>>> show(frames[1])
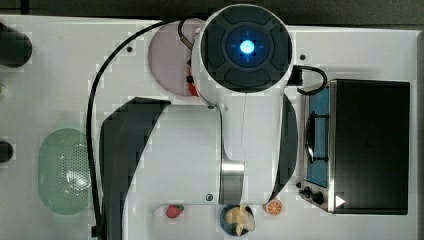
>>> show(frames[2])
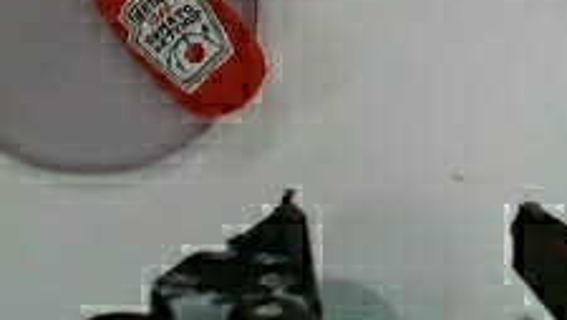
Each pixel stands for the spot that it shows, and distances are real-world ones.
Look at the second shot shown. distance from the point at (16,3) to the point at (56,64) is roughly 4.8 centimetres
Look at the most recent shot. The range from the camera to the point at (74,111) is 51.4 centimetres.
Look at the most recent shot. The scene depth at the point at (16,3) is 50.3 centimetres.
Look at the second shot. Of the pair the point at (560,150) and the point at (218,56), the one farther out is the point at (560,150).
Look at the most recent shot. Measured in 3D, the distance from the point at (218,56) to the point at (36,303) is 21.5 centimetres.
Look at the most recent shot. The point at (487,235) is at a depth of 56.2 centimetres.
